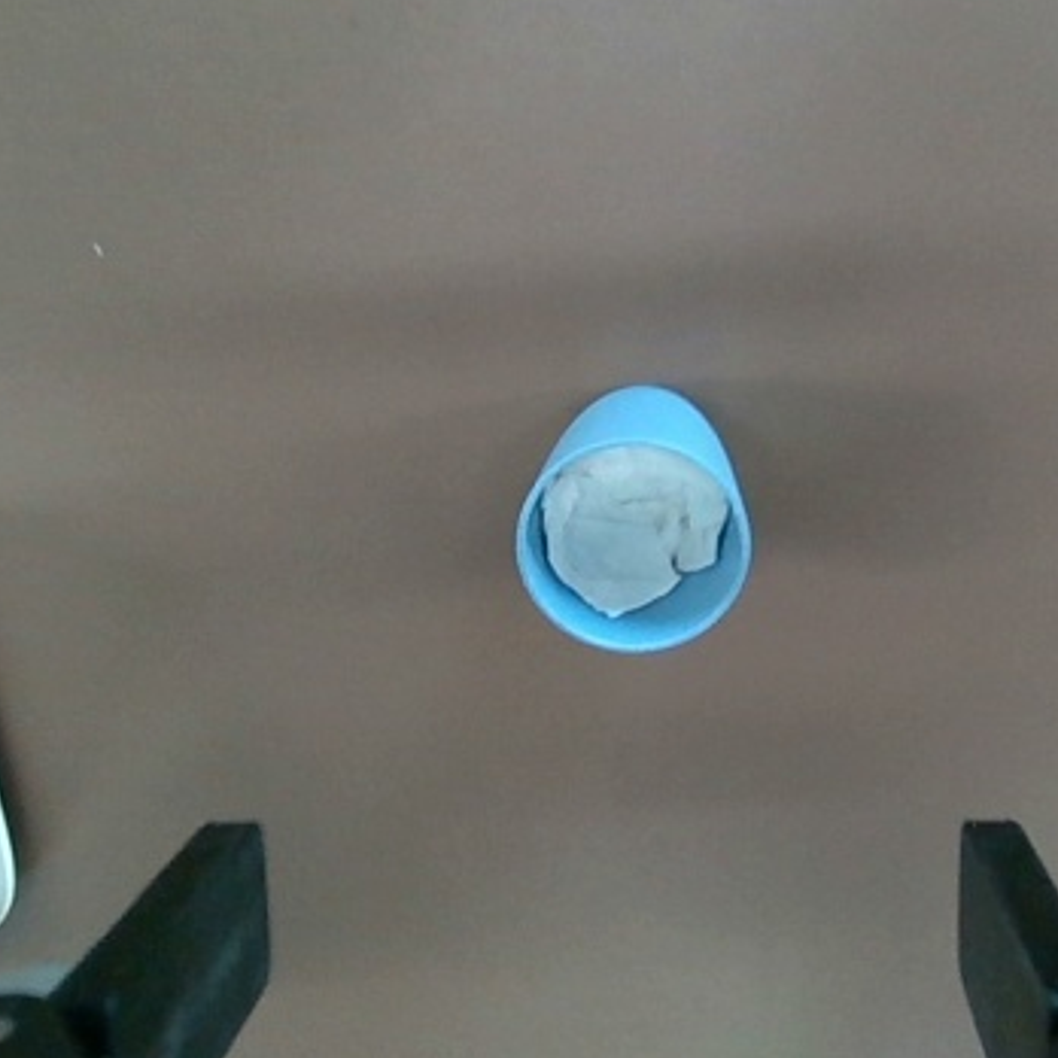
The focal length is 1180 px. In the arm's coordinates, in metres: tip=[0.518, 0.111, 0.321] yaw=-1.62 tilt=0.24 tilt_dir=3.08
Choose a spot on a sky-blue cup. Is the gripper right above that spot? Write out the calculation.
Sky-blue cup: pixel (630, 418)
Where the gripper would land: (665, 288)
Offset right in the image ≈ -0.012 m
Offset up in the image ≈ -0.034 m
Image right, in the arm's axes = (cos(yaw), sin(yaw)) = (cos(-1.62), sin(-1.62)) = (-0.049, -0.999)
Image up, in the arm's axes = (-sin(yaw), cos(yaw)) = (0.999, -0.049)
Move = offset right · image right + offset up · image up = -0.012 · (-0.049, -0.999) + (-0.034) · (0.999, -0.049) = (-0.033, 0.014) m
Target = tip + move = (0.518, 0.111) + (-0.033, 0.014) = (0.485, 0.125) m
Distance to move = √((-0.033)² + 0.014²) = 0.036 m
Lined up (within 0.02 m)? 0.036 ≥ 0.02, so no
